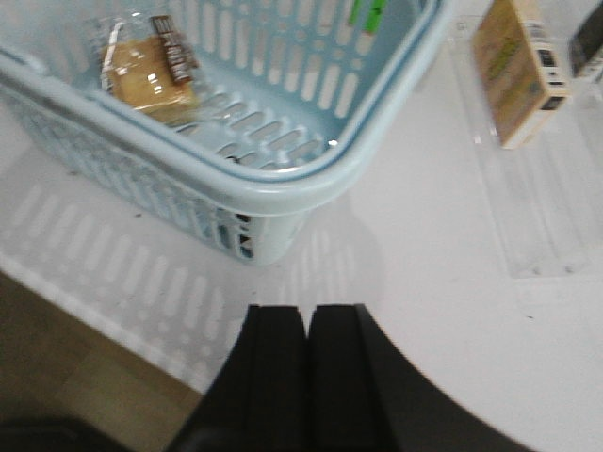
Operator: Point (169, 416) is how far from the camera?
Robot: 1029 mm.
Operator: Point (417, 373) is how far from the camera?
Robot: 83 mm.
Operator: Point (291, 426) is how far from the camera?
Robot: 72 mm.
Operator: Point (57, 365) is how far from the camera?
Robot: 1055 mm.
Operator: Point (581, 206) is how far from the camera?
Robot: 468 mm.
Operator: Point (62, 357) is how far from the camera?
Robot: 1063 mm.
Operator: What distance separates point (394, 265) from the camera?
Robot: 417 mm.
